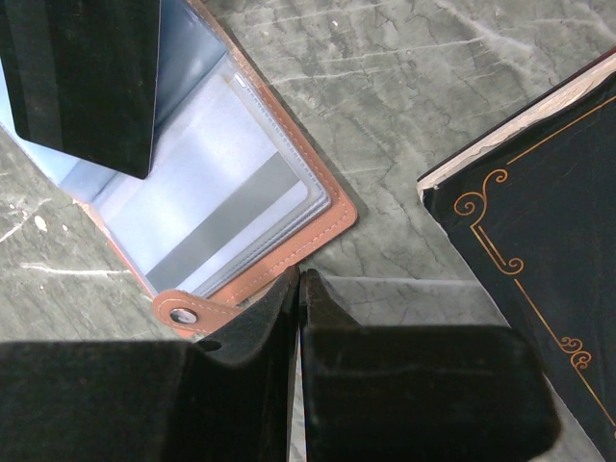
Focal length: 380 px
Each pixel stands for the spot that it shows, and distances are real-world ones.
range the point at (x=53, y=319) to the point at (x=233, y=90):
17 cm
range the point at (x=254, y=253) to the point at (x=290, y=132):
5 cm
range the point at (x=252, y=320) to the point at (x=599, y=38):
12 cm
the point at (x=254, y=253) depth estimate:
15 cm
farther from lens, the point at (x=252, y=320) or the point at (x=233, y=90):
the point at (x=233, y=90)
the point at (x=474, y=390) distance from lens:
3 cm
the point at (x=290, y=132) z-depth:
13 cm
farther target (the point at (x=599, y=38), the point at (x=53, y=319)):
the point at (x=53, y=319)
